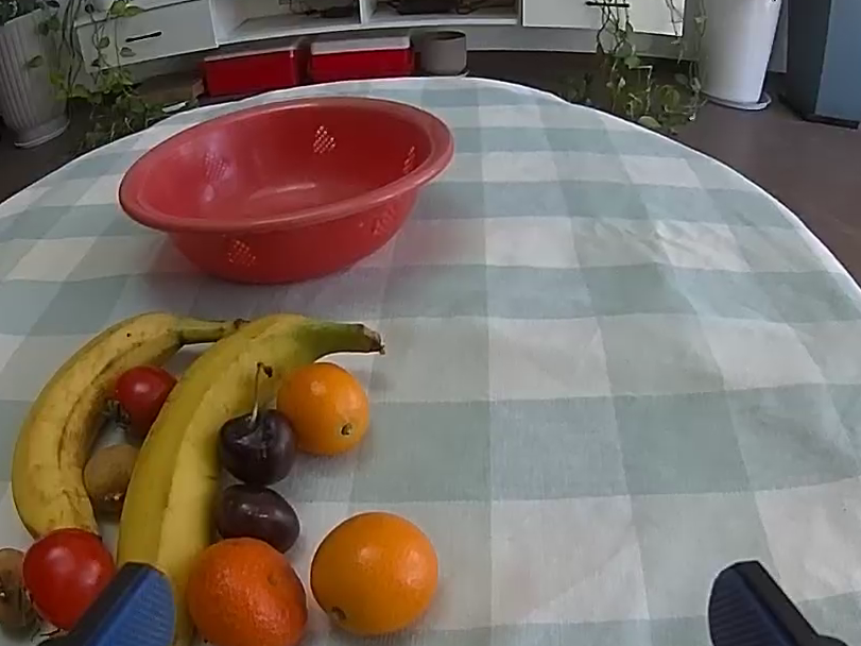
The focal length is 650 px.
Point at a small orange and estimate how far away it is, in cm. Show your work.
Position in the image: (322, 398)
Endpoints: (302, 366), (349, 448)
Span in pixels = sqrt((349 - 302)^2 + (448 - 366)^2) = 95 px
True span: about 3.7 cm
Distance from the camera = focal length * true span / span in pixels = 650 * 3.7 / 95 = 25.3 cm
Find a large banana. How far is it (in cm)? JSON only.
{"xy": [162, 524], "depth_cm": 19.8}
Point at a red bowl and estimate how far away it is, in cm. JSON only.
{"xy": [269, 192], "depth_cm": 42.9}
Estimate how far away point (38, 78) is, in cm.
182.0
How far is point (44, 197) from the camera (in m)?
0.47
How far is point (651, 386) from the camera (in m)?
0.28
